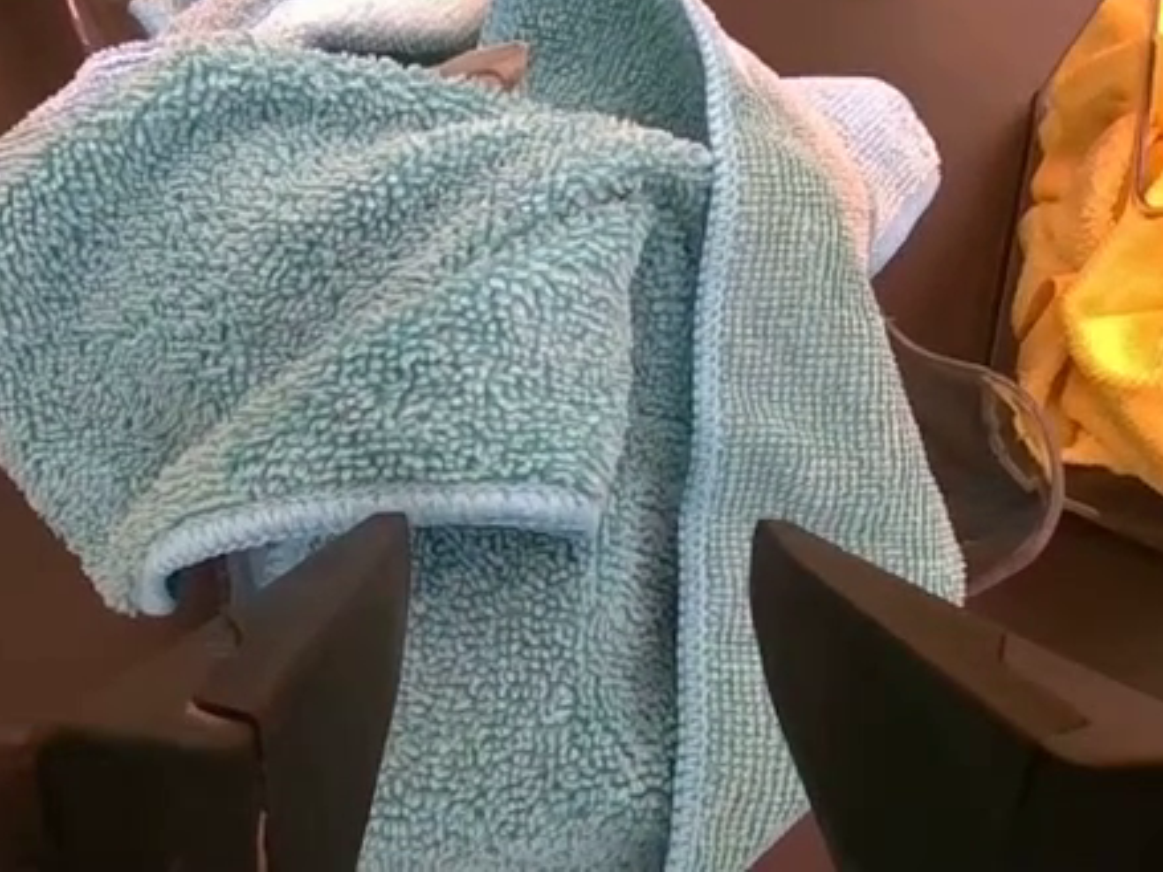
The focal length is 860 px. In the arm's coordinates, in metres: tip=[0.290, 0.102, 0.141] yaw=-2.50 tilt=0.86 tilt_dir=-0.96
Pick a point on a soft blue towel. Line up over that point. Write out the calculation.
Soft blue towel: at (340, 287)
Spot straight below the gripper: (566, 614)
Error right in the image ≈ -0.038 m
Error up in the image ≈ 0.048 m
Image right, in the arm's axes = (cos(yaw), sin(yaw)) = (cos(-2.50), sin(-2.50)) = (-0.801, -0.598)
Image up, in the arm's axes = (-sin(yaw), cos(yaw)) = (0.598, -0.801)
Move = error right × image right + error up × image up = -0.038 × (-0.801, -0.598) + 0.048 × (0.598, -0.801) = (0.059, -0.016) m
Goal = tip + move = (0.290, 0.102) + (0.059, -0.016) = (0.349, 0.086) m
Distance to move = √(0.059² + (-0.016)²) = 0.061 m
Lined up already (within 0.02 m)? 0.061 ≥ 0.02, so no
